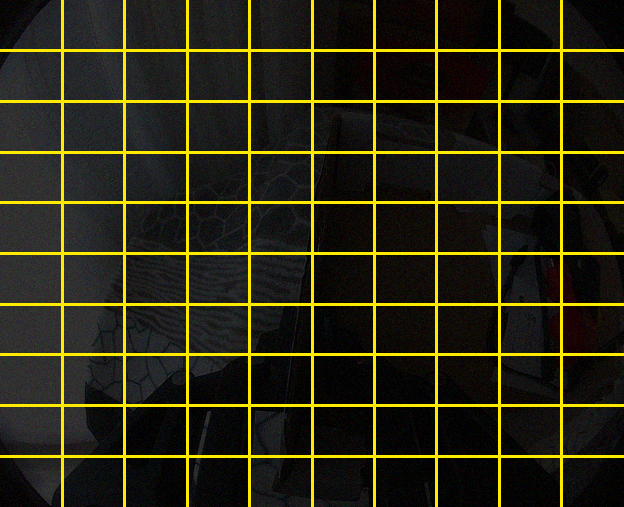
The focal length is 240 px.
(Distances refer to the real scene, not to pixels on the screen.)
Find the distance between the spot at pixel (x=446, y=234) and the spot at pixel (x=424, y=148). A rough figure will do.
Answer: 6 centimeters
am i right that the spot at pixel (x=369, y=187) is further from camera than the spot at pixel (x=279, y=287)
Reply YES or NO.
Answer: YES
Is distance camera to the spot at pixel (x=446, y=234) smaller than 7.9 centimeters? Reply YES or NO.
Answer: NO
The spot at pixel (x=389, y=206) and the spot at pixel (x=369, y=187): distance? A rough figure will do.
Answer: 2 centimeters
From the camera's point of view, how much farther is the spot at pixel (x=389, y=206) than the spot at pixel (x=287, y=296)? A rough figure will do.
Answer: 3 centimeters
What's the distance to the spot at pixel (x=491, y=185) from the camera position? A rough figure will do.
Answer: 14 centimeters
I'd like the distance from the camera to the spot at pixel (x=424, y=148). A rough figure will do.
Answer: 13 centimeters
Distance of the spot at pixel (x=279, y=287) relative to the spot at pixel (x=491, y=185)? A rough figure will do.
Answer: 17 centimeters
